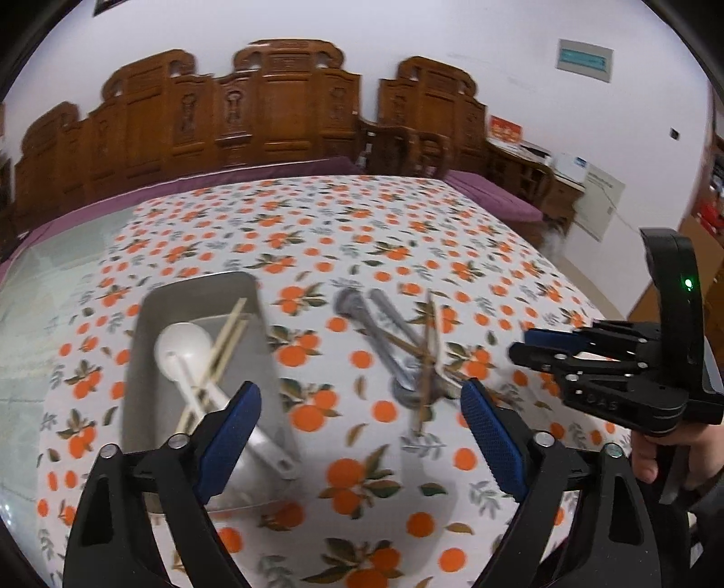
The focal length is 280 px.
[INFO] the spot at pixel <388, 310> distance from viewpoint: 12 inches
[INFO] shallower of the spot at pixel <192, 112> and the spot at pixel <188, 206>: the spot at pixel <188, 206>
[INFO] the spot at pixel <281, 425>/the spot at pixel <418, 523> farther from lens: the spot at pixel <281, 425>
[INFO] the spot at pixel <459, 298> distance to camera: 14 inches
